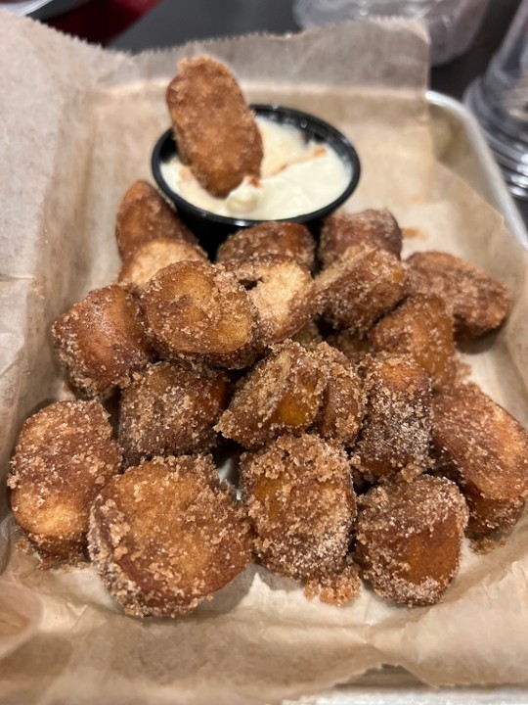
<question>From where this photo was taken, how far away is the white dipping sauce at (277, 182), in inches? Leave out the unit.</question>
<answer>12.8</answer>
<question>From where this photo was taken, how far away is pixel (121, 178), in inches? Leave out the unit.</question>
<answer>13.8</answer>
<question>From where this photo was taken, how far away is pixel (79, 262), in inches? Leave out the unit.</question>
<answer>12.6</answer>
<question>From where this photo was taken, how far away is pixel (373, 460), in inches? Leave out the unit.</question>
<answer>10.4</answer>
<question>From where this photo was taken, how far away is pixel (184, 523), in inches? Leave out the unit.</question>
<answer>9.7</answer>
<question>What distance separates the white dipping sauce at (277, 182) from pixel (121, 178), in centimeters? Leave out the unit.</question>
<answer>6.2</answer>
